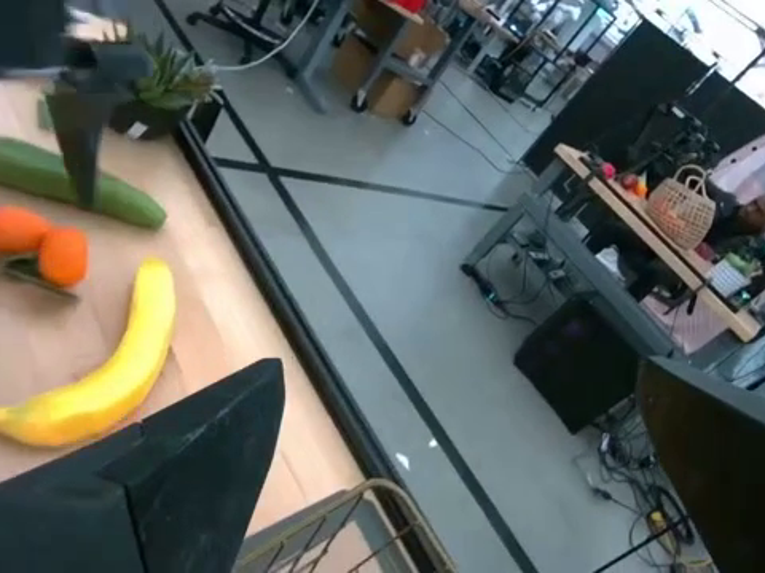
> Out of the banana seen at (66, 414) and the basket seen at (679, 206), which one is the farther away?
The basket
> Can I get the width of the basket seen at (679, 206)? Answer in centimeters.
Around 30.5 cm
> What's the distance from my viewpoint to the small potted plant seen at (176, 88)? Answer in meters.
Around 0.538 m
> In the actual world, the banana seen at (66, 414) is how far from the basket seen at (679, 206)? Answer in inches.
Around 100.0 in
